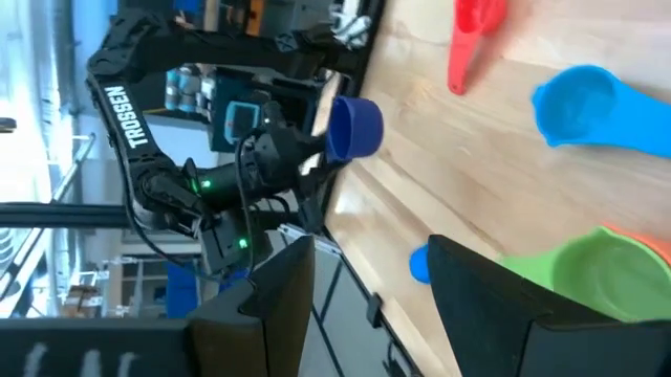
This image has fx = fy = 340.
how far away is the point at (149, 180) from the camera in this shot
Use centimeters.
37.1
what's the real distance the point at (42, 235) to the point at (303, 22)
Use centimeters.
378.6
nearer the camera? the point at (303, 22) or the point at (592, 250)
point at (592, 250)
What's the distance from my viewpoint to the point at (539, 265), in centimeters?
28.5
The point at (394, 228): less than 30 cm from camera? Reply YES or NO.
NO
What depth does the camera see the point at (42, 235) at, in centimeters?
385.5
